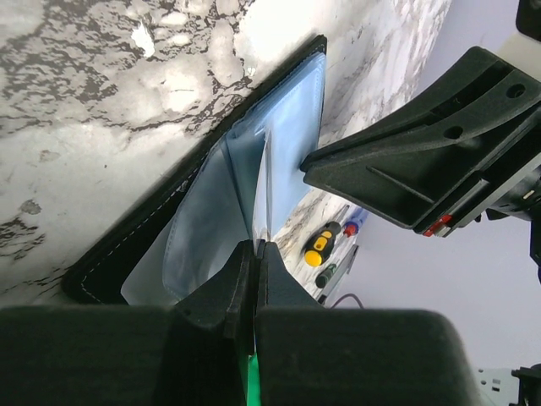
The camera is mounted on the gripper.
(1) Which is the more faraway one, the open card holder seen at (207, 222) or the spot at (161, 162)? Return JSON.
Solution: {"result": "open card holder seen at (207, 222)"}
(2) does the spot at (487, 312) sit closer to the lens than the spot at (206, 194) does
Return JSON.
Solution: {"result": false}
(3) Which would the camera see as farther away: the spot at (407, 35) or the spot at (483, 333)? Return JSON.
Solution: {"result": "spot at (483, 333)"}
(4) What is the depth value of the spot at (17, 59), in millimeters? Return JSON.
Solution: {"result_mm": 64}
(5) Tell me if the spot at (297, 261) is nearer to the camera than 620 millimetres. Return JSON.
Solution: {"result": true}
